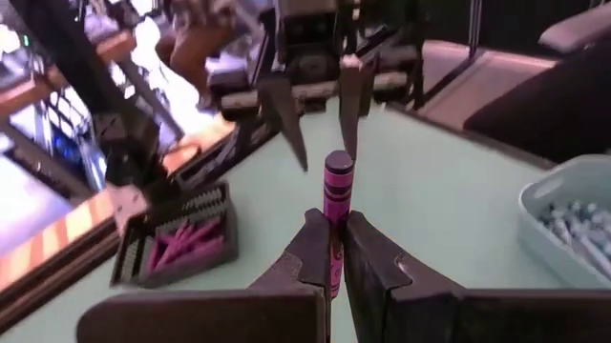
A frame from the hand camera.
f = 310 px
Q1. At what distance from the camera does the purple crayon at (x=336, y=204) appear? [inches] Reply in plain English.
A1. The distance from the camera to the purple crayon at (x=336, y=204) is 3.8 inches.

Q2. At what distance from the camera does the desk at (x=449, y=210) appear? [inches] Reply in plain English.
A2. The distance from the camera to the desk at (x=449, y=210) is 14.6 inches.

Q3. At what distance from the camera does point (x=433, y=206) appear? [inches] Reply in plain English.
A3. The distance from the camera to point (x=433, y=206) is 15.0 inches.

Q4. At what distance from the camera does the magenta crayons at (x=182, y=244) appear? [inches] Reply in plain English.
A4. The distance from the camera to the magenta crayons at (x=182, y=244) is 16.6 inches.

